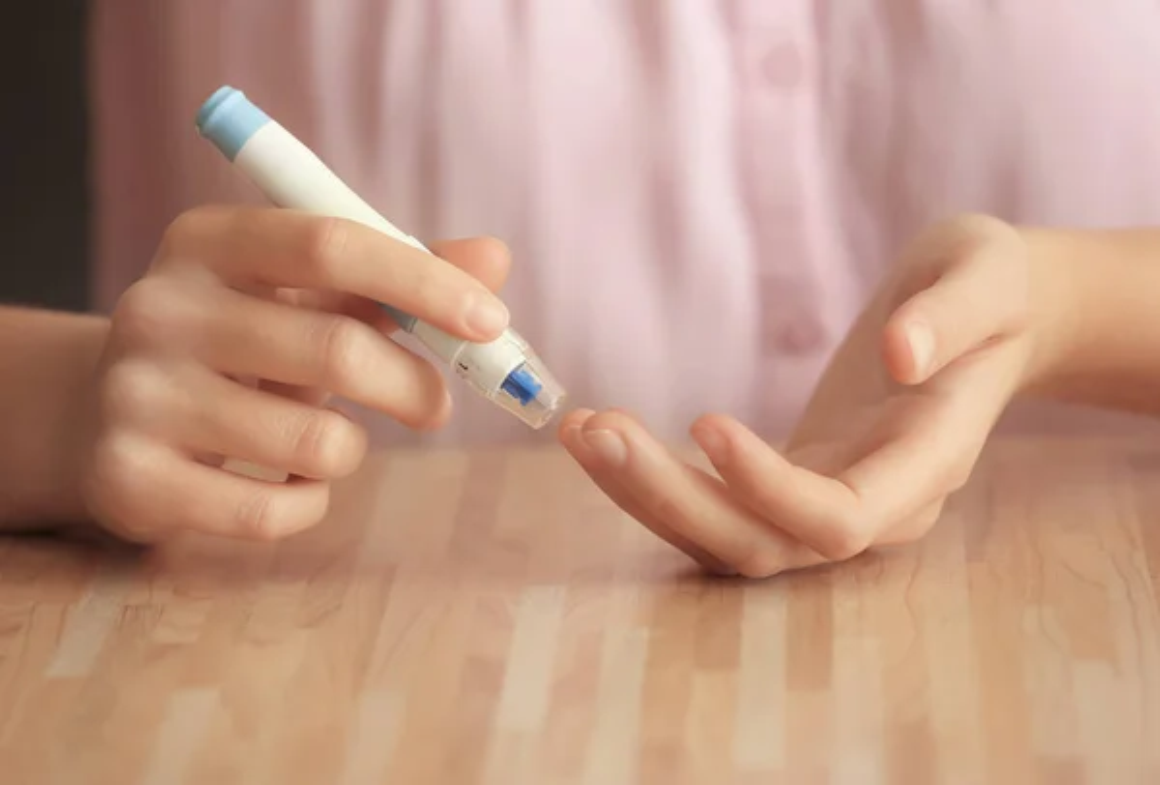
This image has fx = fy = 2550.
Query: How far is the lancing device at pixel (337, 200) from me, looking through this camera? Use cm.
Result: 61.9 cm.
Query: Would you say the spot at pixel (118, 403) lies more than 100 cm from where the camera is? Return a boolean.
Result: False
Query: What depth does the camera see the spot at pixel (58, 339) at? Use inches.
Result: 27.4 in.
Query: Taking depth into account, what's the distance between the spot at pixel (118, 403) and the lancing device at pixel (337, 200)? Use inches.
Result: 3.1 in.
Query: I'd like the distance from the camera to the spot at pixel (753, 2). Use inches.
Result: 30.4 in.
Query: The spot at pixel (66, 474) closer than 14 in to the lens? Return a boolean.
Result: False
